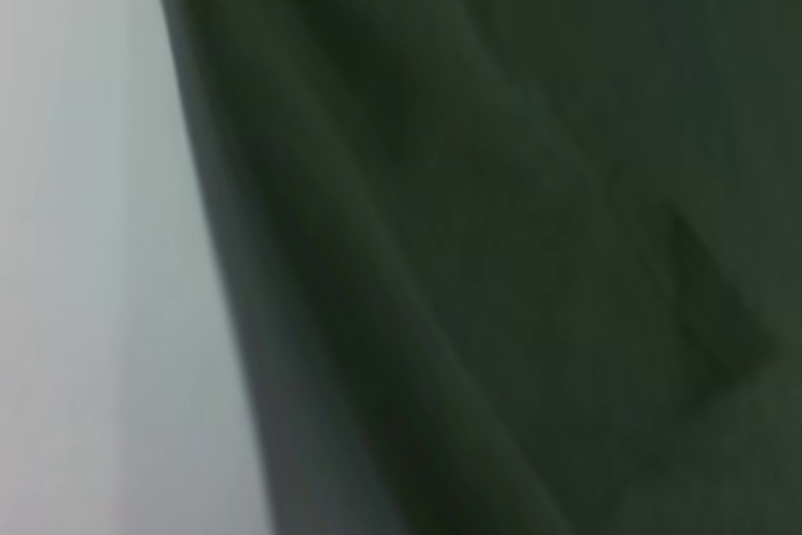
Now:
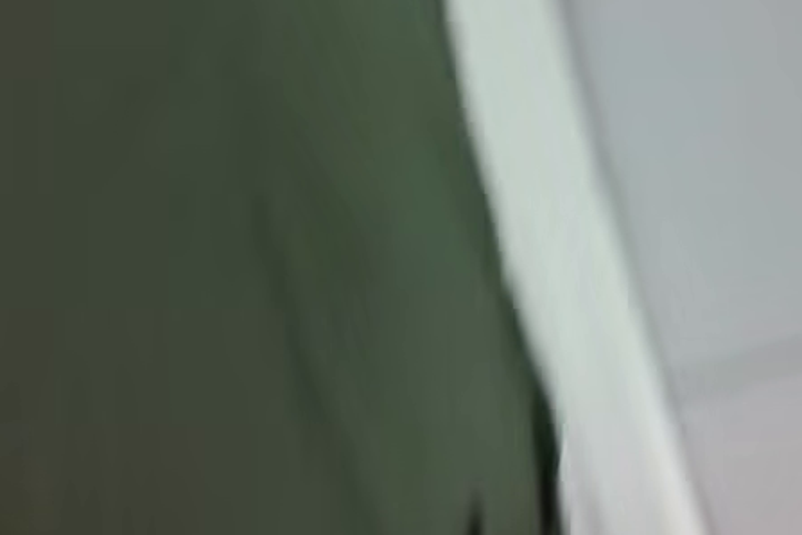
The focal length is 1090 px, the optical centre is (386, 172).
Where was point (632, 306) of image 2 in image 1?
out of view
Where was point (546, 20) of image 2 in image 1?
out of view
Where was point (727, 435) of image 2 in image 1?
out of view
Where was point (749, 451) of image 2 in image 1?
out of view
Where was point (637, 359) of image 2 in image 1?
out of view
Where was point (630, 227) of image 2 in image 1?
out of view
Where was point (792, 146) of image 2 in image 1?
out of view
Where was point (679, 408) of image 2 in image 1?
out of view
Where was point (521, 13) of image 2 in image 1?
out of view
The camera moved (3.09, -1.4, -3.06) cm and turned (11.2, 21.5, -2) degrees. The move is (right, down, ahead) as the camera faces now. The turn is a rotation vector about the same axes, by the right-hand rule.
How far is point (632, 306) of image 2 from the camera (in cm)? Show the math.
In image 1: out of view, so can't triangulate
Depth ≈ 88.2 cm
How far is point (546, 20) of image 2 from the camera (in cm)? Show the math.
In image 1: out of view, so can't triangulate
Depth ≈ 93.3 cm
